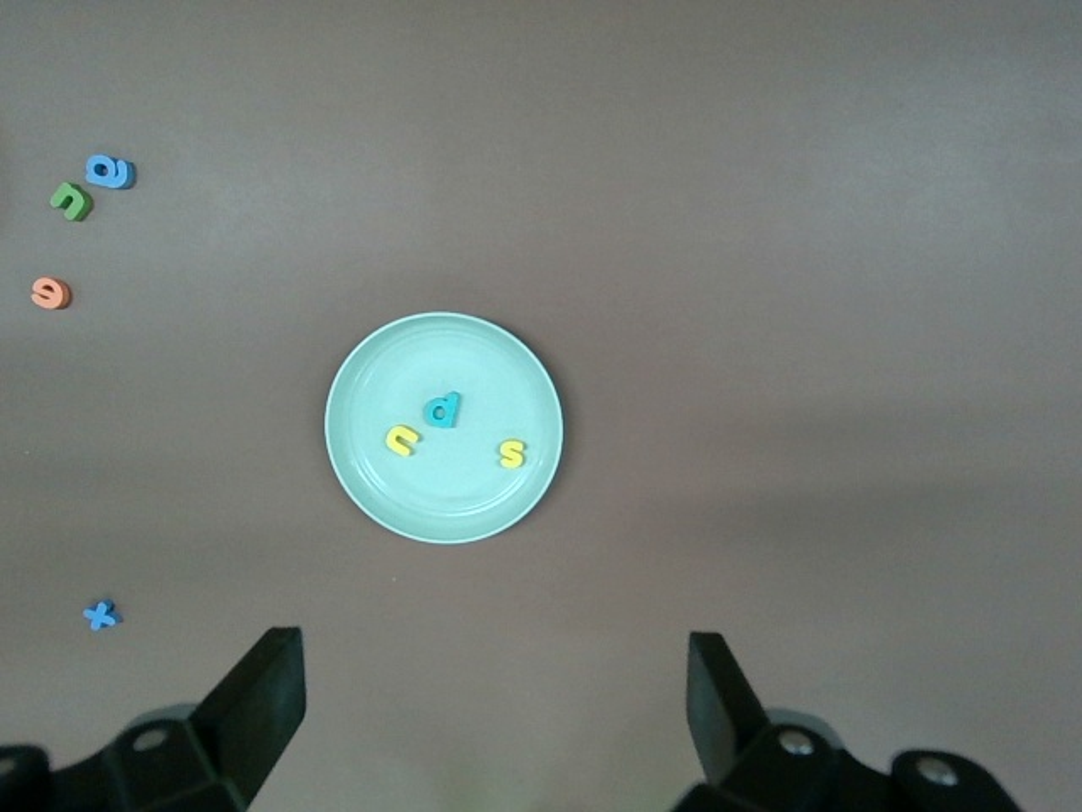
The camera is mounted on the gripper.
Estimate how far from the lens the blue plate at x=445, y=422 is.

0.557 metres

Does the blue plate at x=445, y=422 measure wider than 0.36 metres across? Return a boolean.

false

